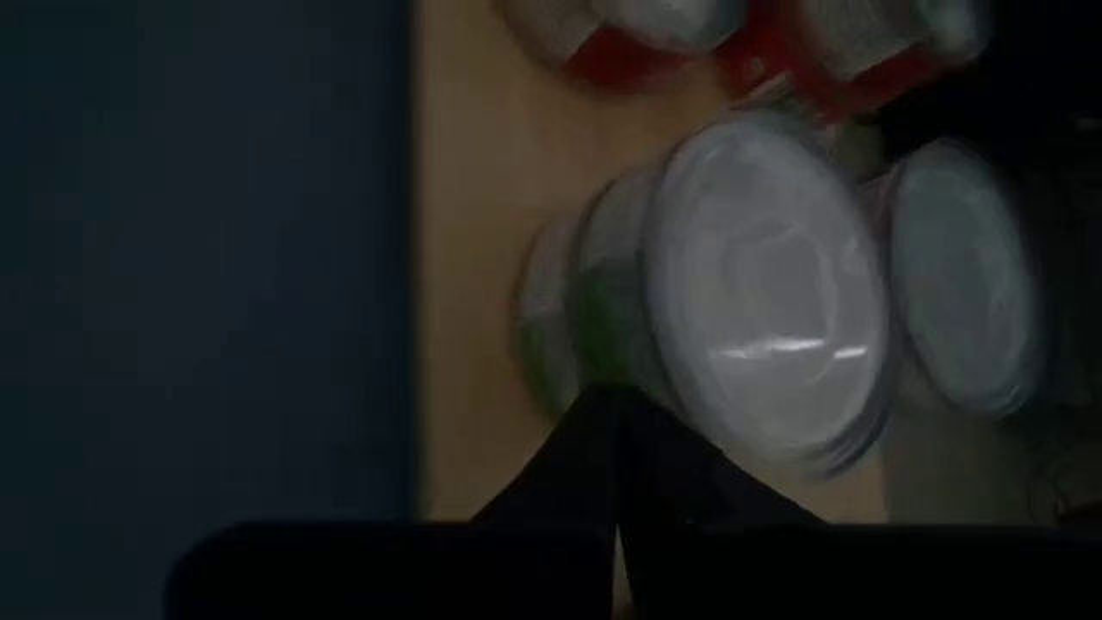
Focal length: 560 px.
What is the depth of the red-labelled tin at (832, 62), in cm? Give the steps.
True size ≈ 8.3 cm
Edge pixels: (720, 62), (966, 62)
Size in pixels = 966 − 720 = 246 px
Distance from the camera = focal length × true size ÷ size in pixels = 560 × 8.3 ÷ 246 = 18.9 cm
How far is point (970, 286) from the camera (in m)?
0.171
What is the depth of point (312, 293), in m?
0.176
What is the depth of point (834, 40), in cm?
18.8
